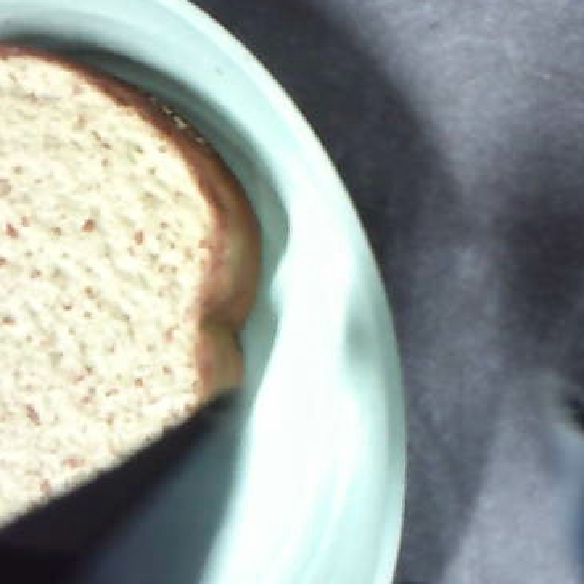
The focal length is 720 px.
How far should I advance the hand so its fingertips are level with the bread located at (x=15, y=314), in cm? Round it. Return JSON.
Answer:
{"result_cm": 3}
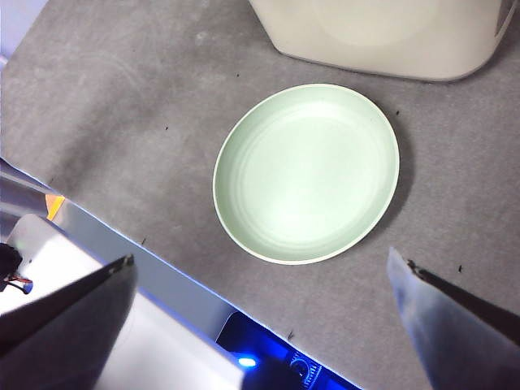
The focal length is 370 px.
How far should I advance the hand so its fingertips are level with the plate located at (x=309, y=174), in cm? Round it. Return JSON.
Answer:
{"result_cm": 26}
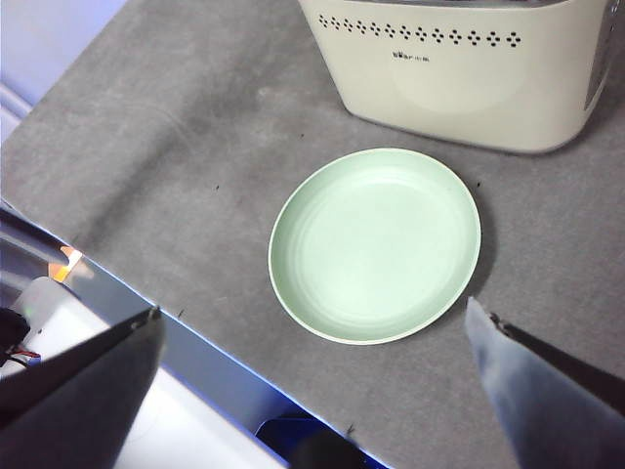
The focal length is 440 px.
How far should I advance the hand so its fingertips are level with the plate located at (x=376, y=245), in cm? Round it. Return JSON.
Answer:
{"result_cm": 28}
